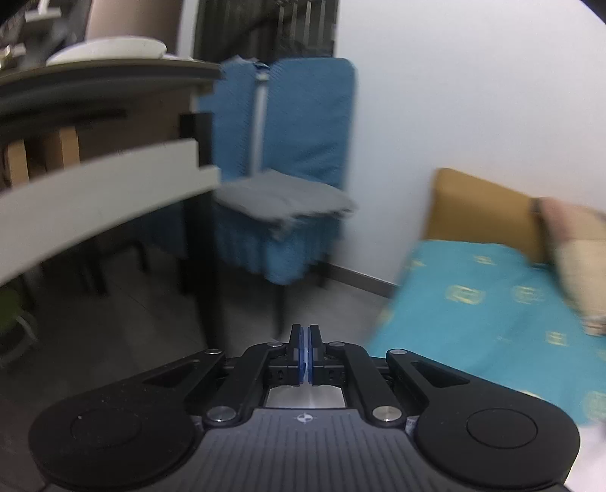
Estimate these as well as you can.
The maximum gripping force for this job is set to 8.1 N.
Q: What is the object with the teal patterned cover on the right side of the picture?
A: It appears to be a bed or a similar piece of padded furniture.
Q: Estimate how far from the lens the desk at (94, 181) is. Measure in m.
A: roughly 0.252 meters
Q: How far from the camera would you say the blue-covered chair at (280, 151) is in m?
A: roughly 1.024 meters
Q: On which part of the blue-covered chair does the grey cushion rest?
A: On the seat.
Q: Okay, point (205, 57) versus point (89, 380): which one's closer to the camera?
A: point (89, 380)
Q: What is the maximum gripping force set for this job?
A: 8.1 N.
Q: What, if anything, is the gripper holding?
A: Nothing.
